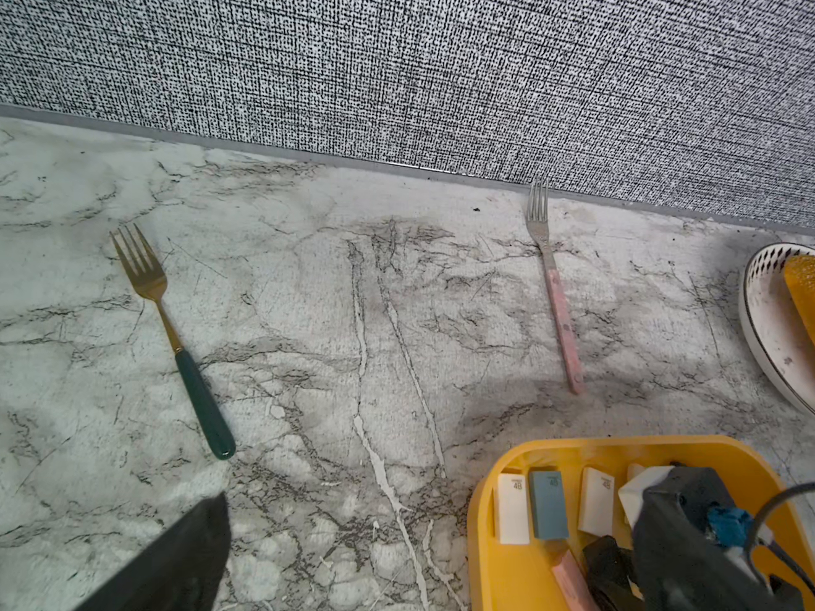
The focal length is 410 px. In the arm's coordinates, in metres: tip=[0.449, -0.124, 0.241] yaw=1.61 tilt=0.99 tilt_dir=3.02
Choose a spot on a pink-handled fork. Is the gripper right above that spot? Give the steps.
Pink-handled fork: at (539, 196)
Going straight down, the gripper lands at: (346, 525)
Error right in the image ~ 0.185 m
Error up in the image ~ 0.295 m
Image right, in the arm's axes = (cos(yaw), sin(yaw)) = (cos(1.61), sin(1.61)) = (-0.039, 0.999)
Image up, in the arm's axes = (-sin(yaw), cos(yaw)) = (-0.999, -0.039)
Move = error right * image right + error up * image up = 0.185 * (-0.039, 0.999) + 0.295 * (-0.999, -0.039) = (-0.302, 0.173) m
Goal = tip + move = (0.449, -0.124) + (-0.302, 0.173) = (0.147, 0.049) m
Distance to move = sqrt((-0.302)**2 + 0.173**2) = 0.348 m
Lined up (within 0.02 m)? 0.348 >= 0.02, so no
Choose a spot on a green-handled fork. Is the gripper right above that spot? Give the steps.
Green-handled fork: at (143, 269)
Going straight down, the gripper lands at: (346, 525)
Error right in the image ~ -0.175 m
Error up in the image ~ 0.170 m
Image right, in the arm's axes = (cos(yaw), sin(yaw)) = (cos(1.61), sin(1.61)) = (-0.039, 0.999)
Image up, in the arm's axes = (-sin(yaw), cos(yaw)) = (-0.999, -0.039)
Move = error right * image right + error up * image up = -0.175 * (-0.039, 0.999) + 0.170 * (-0.999, -0.039) = (-0.163, -0.181) m
Goal = tip + move = (0.449, -0.124) + (-0.163, -0.181) = (0.286, -0.305) m
Distance to move = sqrt((-0.163)**2 + (-0.181)**2) = 0.244 m
Lined up (within 0.02 m)? 0.244 >= 0.02, so no
